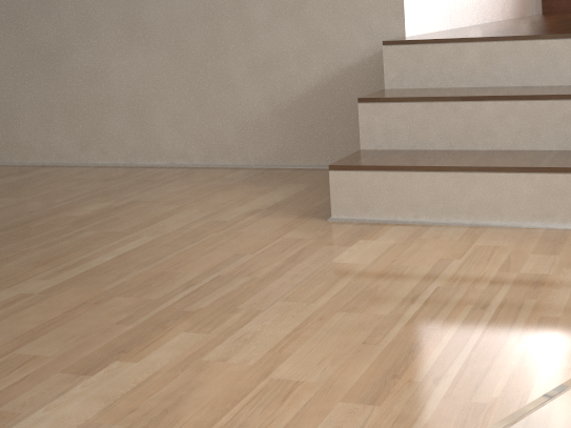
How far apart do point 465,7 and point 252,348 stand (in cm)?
258

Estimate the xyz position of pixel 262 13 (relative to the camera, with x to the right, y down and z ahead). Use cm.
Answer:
(-8, -71, 323)

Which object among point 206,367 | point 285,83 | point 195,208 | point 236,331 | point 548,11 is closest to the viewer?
point 206,367

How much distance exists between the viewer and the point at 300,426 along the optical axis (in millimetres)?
1300

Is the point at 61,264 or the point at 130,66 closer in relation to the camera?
the point at 61,264

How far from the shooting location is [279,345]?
63.2 inches

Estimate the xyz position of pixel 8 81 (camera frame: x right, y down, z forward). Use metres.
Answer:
(-1.10, -0.53, 3.75)

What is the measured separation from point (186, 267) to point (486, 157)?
2.75 ft

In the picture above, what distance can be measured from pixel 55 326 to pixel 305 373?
562 millimetres

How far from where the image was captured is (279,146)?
3.32 meters

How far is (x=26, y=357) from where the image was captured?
5.42 ft

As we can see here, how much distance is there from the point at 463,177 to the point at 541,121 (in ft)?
1.03

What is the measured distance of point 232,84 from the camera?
3339 millimetres

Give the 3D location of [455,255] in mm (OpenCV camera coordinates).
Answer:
(381, 91, 2059)

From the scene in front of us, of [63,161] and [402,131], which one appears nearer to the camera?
[402,131]

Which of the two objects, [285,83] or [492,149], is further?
[285,83]

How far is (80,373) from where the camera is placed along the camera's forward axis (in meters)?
1.55

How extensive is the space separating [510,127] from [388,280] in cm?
77

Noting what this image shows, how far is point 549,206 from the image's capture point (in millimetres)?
2217

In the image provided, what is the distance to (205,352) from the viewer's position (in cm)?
160

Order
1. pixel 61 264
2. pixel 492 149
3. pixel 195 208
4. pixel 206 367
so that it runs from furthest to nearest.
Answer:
pixel 195 208
pixel 492 149
pixel 61 264
pixel 206 367

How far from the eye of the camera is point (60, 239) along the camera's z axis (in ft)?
8.16

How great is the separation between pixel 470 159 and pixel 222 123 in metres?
1.26
